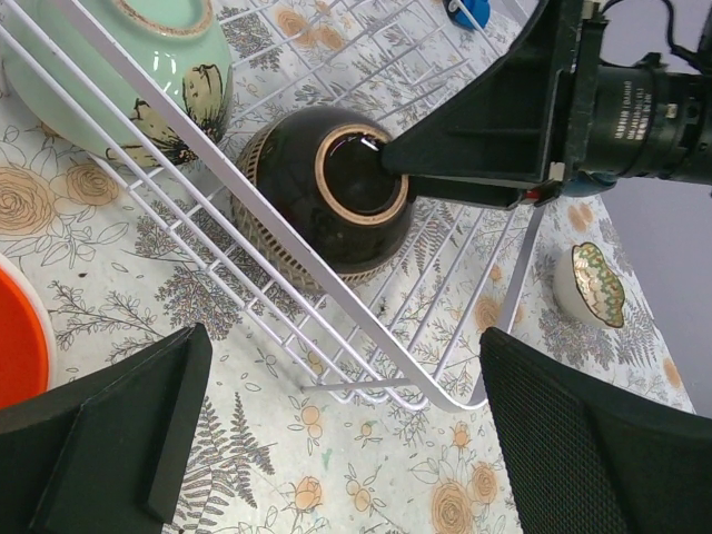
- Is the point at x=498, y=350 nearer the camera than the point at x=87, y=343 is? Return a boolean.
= True
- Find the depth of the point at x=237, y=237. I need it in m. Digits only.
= 0.226
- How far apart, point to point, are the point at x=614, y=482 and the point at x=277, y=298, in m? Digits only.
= 0.252
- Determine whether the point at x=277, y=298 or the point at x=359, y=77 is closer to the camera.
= point at x=277, y=298
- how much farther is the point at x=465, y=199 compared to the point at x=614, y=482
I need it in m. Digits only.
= 0.241
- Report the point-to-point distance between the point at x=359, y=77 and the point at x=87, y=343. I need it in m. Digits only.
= 0.342
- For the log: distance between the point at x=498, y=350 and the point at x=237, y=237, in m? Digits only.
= 0.140
